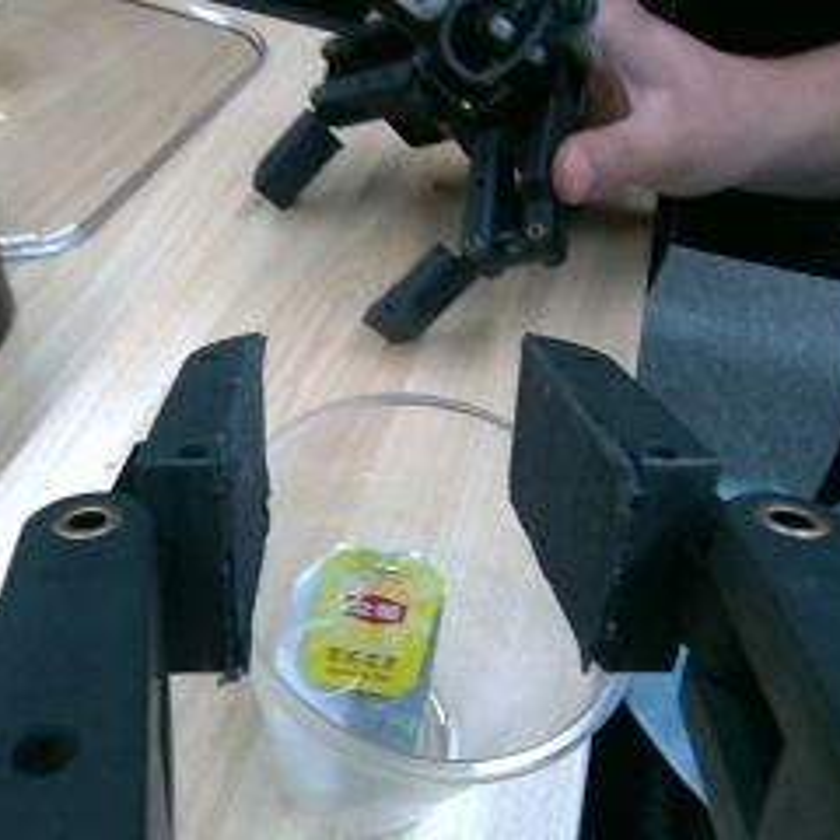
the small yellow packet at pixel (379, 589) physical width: 1.1 inches.
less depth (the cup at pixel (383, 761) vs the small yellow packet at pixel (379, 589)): The cup.
